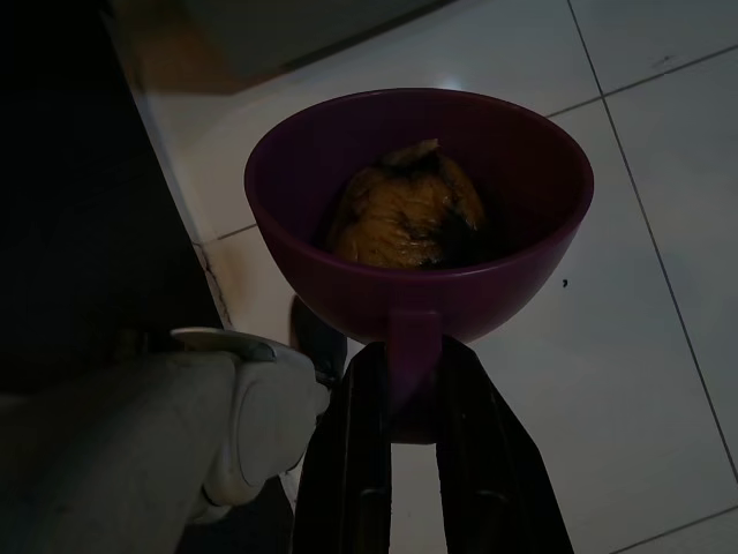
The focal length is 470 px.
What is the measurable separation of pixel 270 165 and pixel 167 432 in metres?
0.117

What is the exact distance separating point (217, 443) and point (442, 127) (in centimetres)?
17.8

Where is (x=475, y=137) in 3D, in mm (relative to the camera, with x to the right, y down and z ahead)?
(37, -45, 154)

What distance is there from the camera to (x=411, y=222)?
14.0 centimetres

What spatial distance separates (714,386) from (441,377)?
69.1cm

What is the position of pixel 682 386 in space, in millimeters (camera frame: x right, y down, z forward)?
(425, 155, 605)

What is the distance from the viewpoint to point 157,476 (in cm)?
16.6

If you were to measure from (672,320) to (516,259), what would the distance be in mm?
640

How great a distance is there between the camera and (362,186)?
14.7 centimetres

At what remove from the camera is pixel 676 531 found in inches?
23.75

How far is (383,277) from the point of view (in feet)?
0.290

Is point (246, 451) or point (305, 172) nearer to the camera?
point (305, 172)

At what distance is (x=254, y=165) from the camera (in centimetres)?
11.9

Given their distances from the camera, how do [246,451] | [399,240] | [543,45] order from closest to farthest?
[399,240], [246,451], [543,45]

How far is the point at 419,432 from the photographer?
92 millimetres

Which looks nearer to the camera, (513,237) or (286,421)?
(513,237)

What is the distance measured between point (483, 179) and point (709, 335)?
0.612 meters

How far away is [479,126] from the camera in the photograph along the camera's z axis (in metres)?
0.150

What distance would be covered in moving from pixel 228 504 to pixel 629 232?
1.877ft

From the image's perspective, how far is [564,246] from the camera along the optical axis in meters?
0.102

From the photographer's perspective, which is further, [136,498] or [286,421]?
[286,421]

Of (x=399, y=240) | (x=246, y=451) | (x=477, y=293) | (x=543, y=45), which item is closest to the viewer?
(x=477, y=293)

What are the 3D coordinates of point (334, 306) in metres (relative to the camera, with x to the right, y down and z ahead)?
(-0.007, 0.008, 0.107)
